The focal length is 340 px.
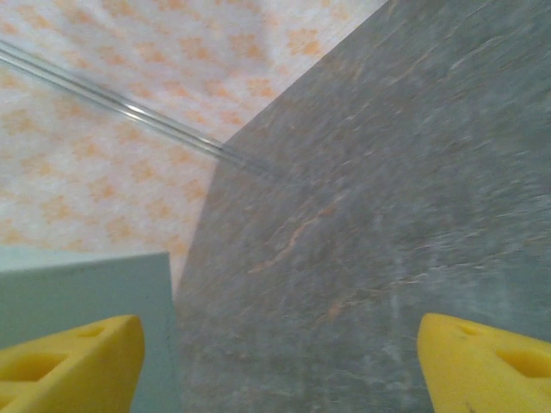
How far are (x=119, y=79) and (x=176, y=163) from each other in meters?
0.215

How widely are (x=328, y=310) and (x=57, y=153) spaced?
67.4 cm

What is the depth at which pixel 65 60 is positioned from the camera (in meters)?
0.662

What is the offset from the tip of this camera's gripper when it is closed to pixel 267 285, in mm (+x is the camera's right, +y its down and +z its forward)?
(-14, 58, 291)

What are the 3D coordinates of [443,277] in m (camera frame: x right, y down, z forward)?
(0.098, 0.044, 0.199)

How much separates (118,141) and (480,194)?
29.27 inches

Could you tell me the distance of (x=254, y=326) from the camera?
0.377 metres

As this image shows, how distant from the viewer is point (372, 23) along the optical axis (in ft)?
1.282

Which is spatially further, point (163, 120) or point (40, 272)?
point (163, 120)

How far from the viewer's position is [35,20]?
0.566 metres

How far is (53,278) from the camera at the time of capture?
0.411 feet

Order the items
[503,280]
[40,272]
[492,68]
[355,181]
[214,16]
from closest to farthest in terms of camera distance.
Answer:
[40,272] < [503,280] < [492,68] < [355,181] < [214,16]

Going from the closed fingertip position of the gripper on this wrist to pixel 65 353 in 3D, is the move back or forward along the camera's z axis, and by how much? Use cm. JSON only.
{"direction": "back", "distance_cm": 2.3}

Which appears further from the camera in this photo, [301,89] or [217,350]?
[301,89]

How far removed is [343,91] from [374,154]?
126mm

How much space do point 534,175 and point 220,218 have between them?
522 mm

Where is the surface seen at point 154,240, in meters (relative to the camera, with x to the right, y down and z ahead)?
(-0.280, 0.083, 0.757)

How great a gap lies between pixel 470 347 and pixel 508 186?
0.149 metres

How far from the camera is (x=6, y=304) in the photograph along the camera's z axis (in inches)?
4.31

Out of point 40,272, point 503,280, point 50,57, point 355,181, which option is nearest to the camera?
point 40,272

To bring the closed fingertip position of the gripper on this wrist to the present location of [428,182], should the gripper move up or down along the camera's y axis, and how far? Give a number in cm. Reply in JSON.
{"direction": "up", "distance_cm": 5.0}

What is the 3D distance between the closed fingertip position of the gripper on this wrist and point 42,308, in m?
0.089

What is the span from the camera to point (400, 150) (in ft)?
0.891

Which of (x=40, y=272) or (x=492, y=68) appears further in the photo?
(x=492, y=68)

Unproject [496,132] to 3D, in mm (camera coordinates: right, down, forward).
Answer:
(132, -43, 203)

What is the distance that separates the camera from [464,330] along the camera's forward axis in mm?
79

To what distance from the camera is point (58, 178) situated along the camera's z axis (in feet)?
2.246
